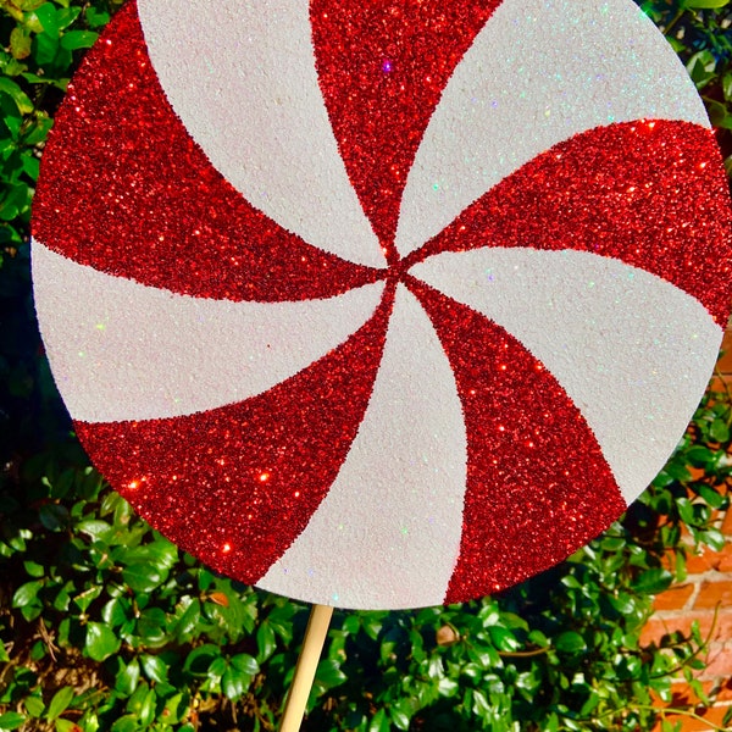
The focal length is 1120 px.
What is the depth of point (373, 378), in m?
0.479
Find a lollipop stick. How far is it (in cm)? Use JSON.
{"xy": [306, 667], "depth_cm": 53.4}
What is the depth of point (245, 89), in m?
0.452
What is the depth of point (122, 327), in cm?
46.1
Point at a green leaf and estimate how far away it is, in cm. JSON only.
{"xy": [143, 577], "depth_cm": 64.2}
